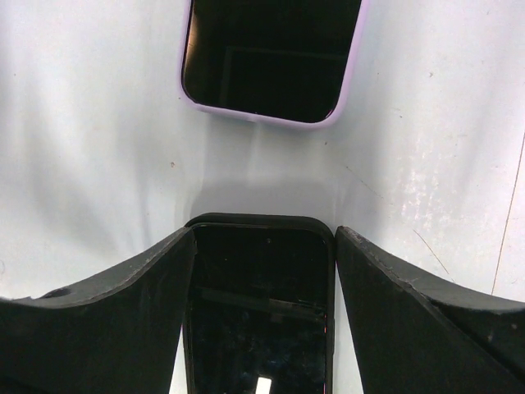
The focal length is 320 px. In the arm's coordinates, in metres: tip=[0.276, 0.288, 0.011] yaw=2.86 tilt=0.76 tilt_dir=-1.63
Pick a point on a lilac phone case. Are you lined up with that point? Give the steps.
Lilac phone case: pixel (326, 122)
Where the gripper would land if lowered straight down: (260, 229)
Gap right in the image ≈ 0.030 m
Gap up in the image ≈ 0.048 m
Image right, in the arm's axes = (cos(yaw), sin(yaw)) = (cos(2.86), sin(2.86)) = (-0.961, 0.278)
Image up, in the arm's axes = (-sin(yaw), cos(yaw)) = (-0.278, -0.961)
Move = gap right · image right + gap up · image up = 0.030 · (-0.961, 0.278) + 0.048 · (-0.278, -0.961) = (-0.042, -0.038) m
New position = tip + move = (0.276, 0.288) + (-0.042, -0.038) = (0.234, 0.250) m
Length of the move = √((-0.042)² + (-0.038)²) = 0.057 m
Lined up (within 0.02 m)? 0.057 ≥ 0.02, so no
